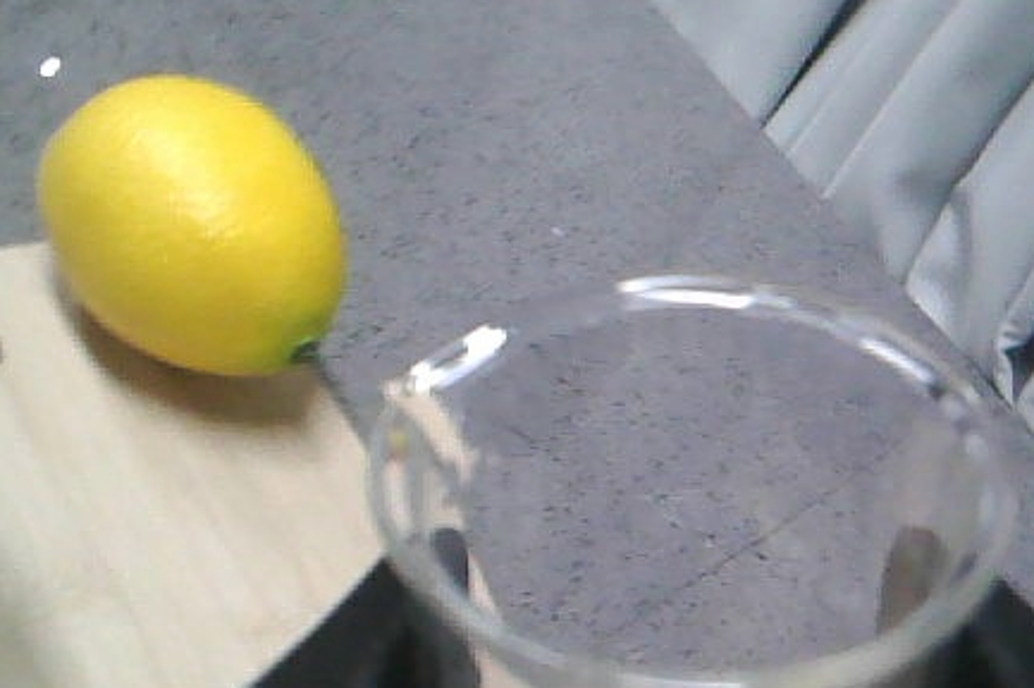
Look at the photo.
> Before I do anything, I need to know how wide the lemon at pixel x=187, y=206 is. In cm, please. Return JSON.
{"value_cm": 8.1}
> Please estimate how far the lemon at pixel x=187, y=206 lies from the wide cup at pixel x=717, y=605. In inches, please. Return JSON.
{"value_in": 8.0}
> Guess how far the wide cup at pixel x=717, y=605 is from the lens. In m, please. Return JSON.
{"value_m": 0.122}
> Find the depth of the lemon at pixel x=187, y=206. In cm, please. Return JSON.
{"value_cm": 27.7}
